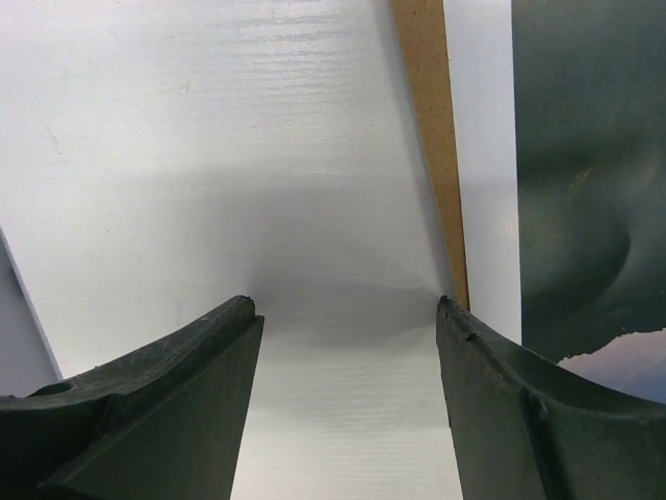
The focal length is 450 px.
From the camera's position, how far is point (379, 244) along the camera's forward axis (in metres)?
0.142

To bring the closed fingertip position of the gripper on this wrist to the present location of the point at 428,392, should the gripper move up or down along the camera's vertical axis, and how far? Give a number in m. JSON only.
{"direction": "down", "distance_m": 0.033}

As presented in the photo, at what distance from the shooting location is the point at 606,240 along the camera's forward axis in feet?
0.428

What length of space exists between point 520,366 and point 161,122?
0.381 feet

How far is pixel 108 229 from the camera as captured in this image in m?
0.151

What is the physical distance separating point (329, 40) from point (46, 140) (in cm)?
9.1

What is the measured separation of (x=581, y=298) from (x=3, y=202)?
18.9 centimetres

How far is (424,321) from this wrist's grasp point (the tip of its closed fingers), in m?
0.027

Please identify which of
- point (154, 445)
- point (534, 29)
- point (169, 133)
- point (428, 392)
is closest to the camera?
point (154, 445)

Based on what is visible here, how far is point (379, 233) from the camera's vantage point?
0.461 ft

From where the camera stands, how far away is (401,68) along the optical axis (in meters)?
0.120

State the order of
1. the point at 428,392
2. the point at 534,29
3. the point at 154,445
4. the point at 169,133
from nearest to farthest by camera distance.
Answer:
the point at 154,445 → the point at 534,29 → the point at 169,133 → the point at 428,392

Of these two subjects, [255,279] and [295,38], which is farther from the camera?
[255,279]

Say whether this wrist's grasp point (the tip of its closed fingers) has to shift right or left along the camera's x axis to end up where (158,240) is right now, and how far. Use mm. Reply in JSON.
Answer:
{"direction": "left", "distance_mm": 61}

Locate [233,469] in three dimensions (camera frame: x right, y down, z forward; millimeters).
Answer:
(-27, 60, 123)

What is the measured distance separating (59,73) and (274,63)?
6.2cm

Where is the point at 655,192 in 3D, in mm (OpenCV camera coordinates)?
(93, -17, 123)

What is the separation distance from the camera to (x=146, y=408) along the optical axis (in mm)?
75

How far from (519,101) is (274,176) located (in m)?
0.073

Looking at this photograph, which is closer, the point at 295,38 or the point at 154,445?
the point at 154,445

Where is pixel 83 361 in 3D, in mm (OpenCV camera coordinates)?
(-94, 43, 175)

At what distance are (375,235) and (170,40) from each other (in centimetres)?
8.0

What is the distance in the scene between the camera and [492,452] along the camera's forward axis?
8.0cm

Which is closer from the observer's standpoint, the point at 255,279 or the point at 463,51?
the point at 463,51

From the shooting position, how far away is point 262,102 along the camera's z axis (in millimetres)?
129

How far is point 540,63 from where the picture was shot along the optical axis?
114mm

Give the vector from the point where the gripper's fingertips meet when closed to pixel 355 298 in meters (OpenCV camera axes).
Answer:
(0.004, -0.003, 0.001)
